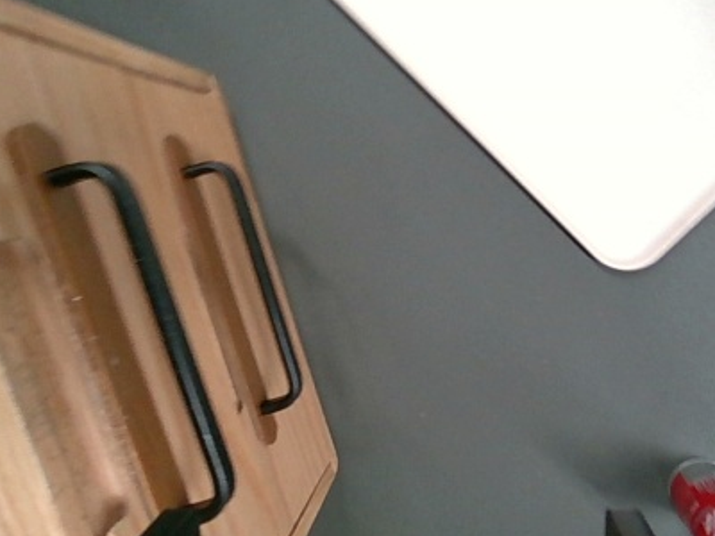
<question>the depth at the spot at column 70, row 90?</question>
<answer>35.4cm</answer>
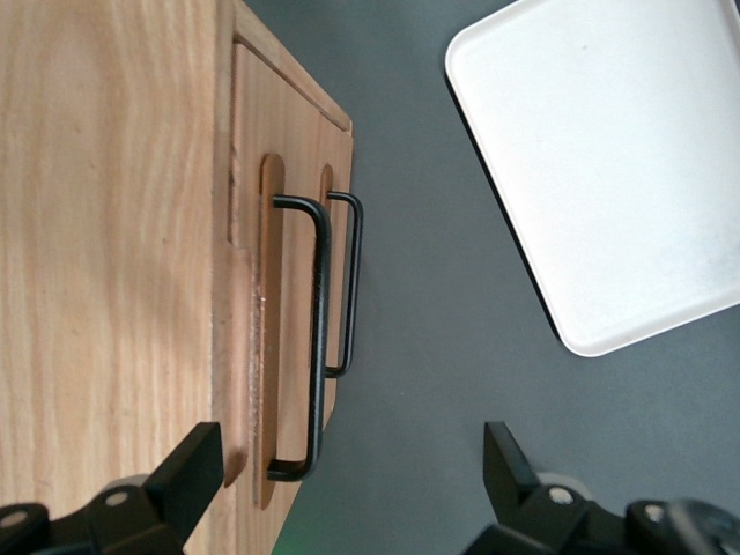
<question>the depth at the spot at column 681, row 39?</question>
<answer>44.0cm</answer>
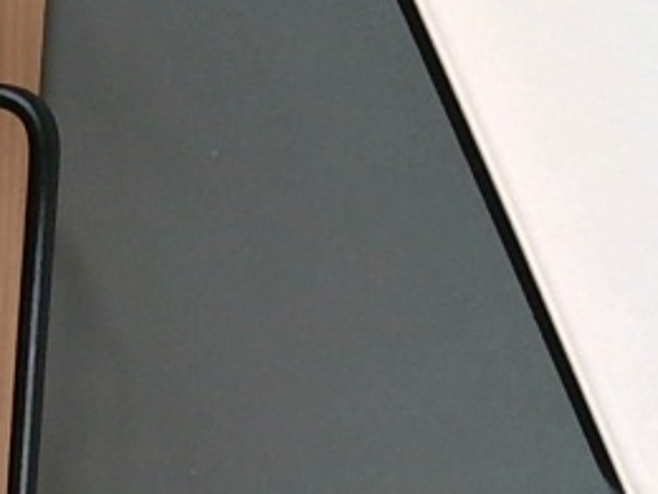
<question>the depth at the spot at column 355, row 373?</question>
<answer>42.2cm</answer>
